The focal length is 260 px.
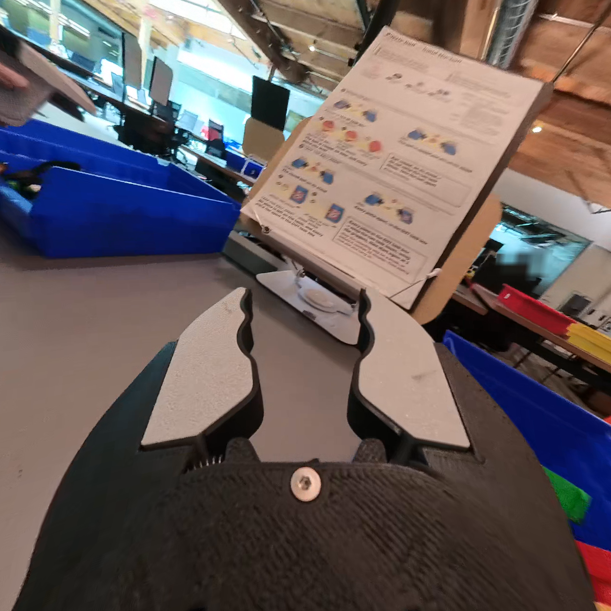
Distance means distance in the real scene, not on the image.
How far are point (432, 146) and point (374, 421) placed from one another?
1.470 ft

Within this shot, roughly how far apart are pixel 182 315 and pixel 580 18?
16.116 ft

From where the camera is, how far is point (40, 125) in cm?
35.7

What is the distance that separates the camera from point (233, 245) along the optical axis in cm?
57.6

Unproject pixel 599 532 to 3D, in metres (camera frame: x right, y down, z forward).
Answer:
(0.285, 0.221, 0.249)

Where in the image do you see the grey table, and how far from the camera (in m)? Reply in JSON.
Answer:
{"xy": [99, 314], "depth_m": 0.249}

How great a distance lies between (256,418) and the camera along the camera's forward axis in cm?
7.6

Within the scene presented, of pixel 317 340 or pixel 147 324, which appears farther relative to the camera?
pixel 317 340

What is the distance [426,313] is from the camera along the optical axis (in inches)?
13.43

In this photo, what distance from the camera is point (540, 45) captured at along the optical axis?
289.9 centimetres

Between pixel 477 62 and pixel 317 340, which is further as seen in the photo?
pixel 477 62

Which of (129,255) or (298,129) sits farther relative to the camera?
(298,129)

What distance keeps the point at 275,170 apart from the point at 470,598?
1.504 feet

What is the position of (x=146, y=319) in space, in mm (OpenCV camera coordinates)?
(-168, 15, 271)

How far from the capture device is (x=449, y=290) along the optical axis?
0.34 m

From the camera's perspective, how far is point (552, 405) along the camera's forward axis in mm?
322

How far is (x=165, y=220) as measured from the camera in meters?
0.36

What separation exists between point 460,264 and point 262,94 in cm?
191.6

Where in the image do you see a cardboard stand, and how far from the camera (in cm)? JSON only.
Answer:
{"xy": [380, 172], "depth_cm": 38.5}
